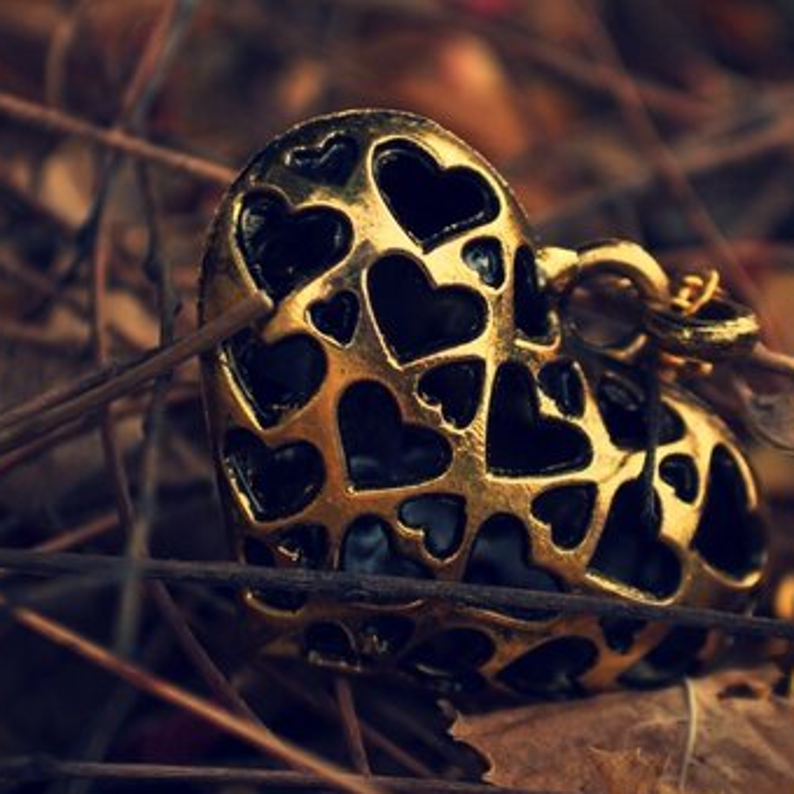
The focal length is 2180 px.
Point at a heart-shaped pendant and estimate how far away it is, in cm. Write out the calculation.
Location: (458, 419)
Edge pixels: (244, 176), (687, 671)
Size in pixels = √((687 - 244)² + (671 - 176)²) = 664 px
True size ≈ 3.0 cm
Distance = focal length · true size / size in pixels = 2180 · 3.0 / 664 = 9.8 cm
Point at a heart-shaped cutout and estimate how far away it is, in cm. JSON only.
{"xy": [729, 519], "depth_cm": 10.6}
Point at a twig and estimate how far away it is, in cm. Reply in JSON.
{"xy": [251, 732], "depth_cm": 9.3}
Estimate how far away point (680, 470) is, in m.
0.103
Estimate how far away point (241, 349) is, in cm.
9.6
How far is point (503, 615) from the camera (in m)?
0.099
